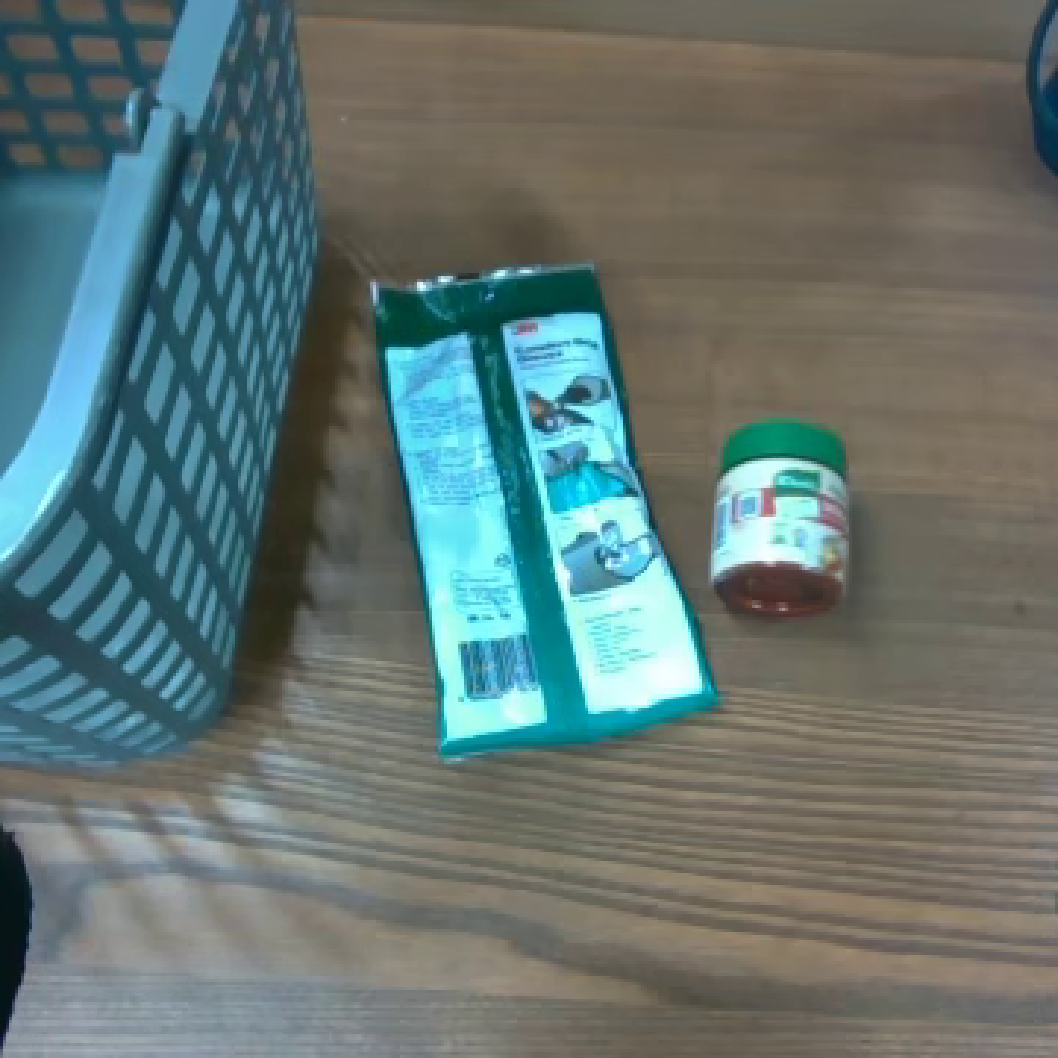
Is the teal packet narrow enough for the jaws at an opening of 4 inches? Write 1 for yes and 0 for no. 0
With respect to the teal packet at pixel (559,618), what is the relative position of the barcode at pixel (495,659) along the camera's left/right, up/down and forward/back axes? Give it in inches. 1.3 inches to the left, 0.8 inches down, 0.5 inches back
